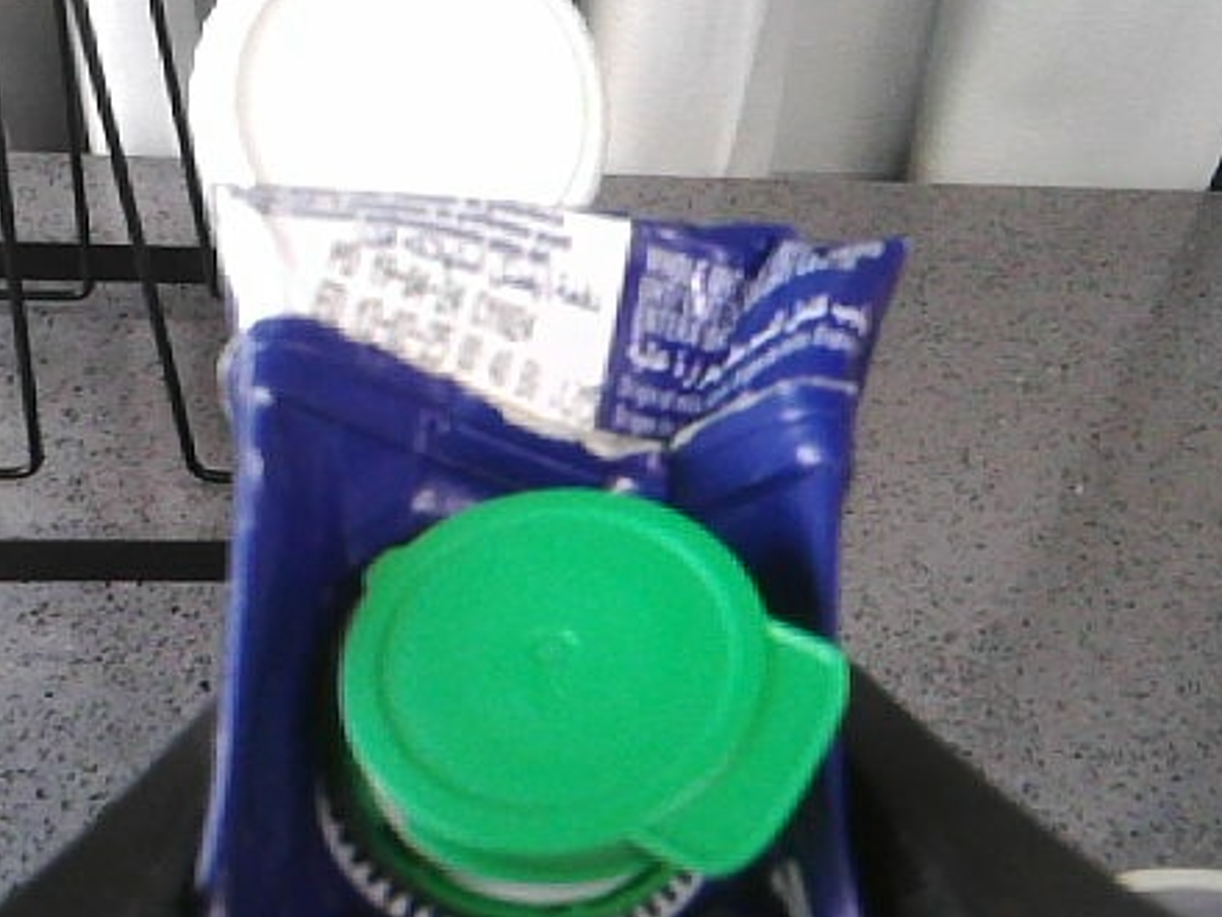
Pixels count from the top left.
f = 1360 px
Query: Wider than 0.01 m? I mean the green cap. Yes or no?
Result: yes
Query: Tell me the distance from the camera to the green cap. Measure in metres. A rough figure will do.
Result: 0.08 m
